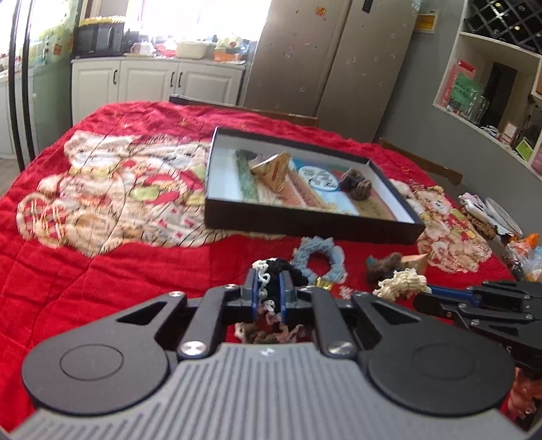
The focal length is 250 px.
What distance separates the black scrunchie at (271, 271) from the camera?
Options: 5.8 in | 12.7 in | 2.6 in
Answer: 5.8 in
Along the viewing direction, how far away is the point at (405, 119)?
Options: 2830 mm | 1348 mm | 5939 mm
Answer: 1348 mm
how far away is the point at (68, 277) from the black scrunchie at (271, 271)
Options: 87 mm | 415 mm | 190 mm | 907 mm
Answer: 190 mm
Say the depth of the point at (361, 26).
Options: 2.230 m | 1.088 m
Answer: 1.088 m
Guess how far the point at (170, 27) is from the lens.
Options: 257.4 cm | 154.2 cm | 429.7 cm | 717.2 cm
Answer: 154.2 cm
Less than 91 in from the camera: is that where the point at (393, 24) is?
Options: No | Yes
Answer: Yes
